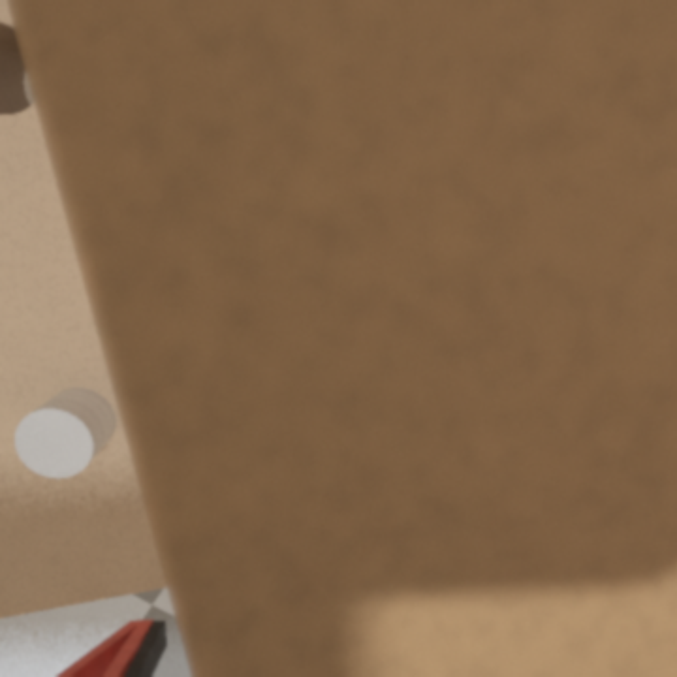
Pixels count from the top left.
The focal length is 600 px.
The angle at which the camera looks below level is 75°.
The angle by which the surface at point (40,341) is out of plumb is 90°.
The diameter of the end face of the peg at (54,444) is 1.5 cm.
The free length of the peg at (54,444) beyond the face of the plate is 1.3 cm.
